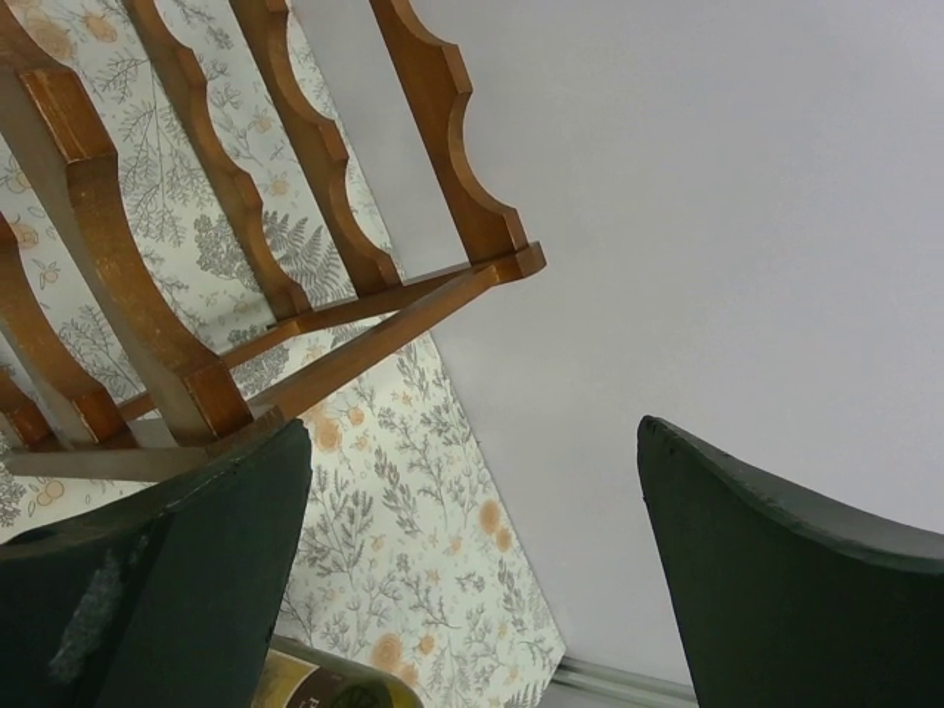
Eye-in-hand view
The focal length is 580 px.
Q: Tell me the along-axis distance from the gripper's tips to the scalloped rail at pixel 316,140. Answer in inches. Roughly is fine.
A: 11 inches.
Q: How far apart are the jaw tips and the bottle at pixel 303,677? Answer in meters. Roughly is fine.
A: 0.27 meters.
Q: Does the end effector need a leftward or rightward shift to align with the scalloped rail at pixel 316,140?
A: Left.
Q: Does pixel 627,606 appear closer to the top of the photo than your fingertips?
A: No.
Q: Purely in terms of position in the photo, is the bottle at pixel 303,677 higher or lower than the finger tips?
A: Lower.
